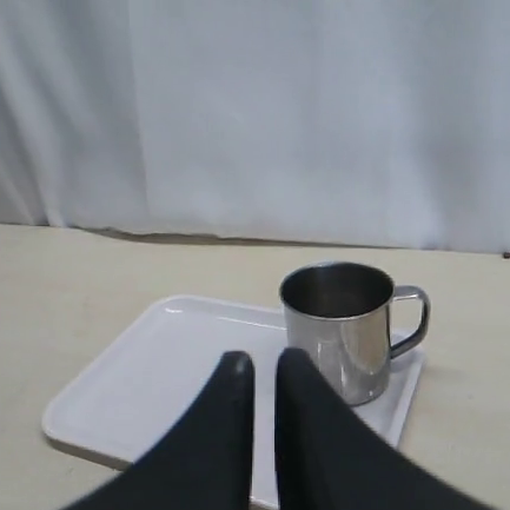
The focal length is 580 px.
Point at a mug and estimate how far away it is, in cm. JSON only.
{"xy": [336, 303], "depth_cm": 46.2}
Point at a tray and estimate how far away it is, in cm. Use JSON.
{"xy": [124, 401], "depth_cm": 46.4}
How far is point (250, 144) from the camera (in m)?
0.63
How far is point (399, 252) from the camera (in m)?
0.63
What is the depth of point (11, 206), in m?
0.80
